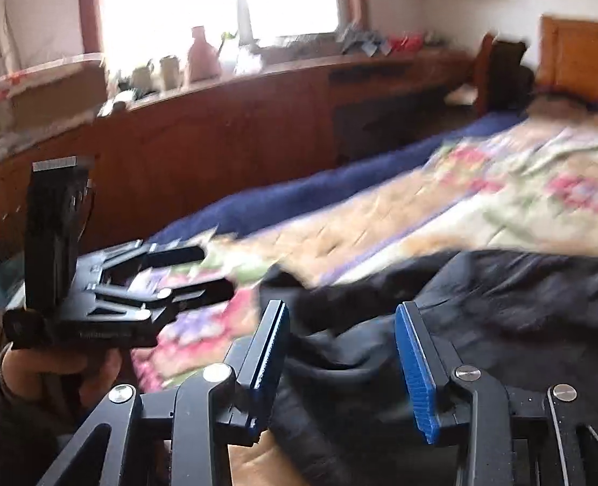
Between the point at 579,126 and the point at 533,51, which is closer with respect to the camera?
the point at 579,126

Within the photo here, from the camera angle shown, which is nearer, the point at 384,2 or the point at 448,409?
the point at 448,409

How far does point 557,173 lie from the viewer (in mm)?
710

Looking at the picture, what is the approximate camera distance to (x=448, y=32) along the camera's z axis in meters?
1.743

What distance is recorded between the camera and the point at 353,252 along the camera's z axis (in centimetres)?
56.8

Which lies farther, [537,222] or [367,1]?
[367,1]

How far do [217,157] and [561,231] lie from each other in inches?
40.94

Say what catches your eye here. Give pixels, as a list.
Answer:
- jacket (506, 317)

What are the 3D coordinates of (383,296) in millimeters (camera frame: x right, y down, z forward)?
(103, 67, 418)

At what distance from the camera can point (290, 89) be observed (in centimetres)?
119.8

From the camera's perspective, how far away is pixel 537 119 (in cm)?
112.0

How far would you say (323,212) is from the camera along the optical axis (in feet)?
2.326

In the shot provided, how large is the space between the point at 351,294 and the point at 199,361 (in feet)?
0.673

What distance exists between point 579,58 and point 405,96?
0.957m

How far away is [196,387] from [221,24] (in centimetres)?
188.2

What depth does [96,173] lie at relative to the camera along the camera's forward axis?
3.186 ft

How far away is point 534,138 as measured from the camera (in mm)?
946

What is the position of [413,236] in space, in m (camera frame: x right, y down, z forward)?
(0.196, -0.012, 0.578)
